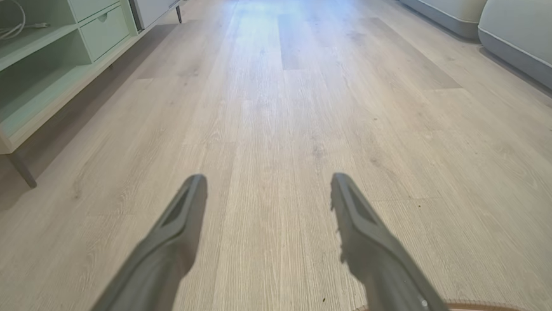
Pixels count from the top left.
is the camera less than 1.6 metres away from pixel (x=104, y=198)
Yes.
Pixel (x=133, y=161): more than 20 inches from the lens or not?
Yes.
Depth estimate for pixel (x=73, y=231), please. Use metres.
0.797 metres.
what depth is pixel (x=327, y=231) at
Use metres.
0.744 metres.
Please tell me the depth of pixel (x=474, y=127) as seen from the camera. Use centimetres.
105.5 centimetres.
